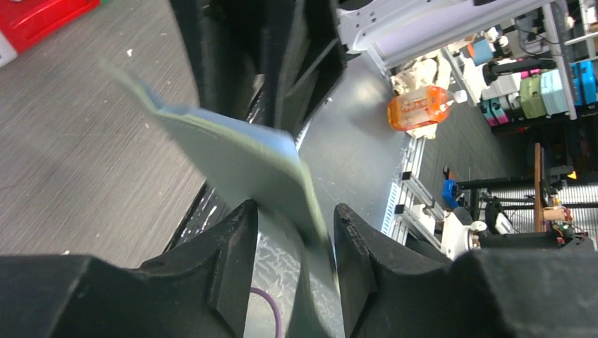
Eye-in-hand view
[INFO] point (554, 215) → point (78, 55) length (centimetres): 324
[INFO] point (554, 215)/point (563, 122) closer to camera: point (554, 215)
[INFO] 3D dist point (563, 122) to point (216, 251) (centimetres): 596
[INFO] point (446, 165) z distance from camera (centimetres): 339
[INFO] point (216, 251) range from camera (centimetres): 9
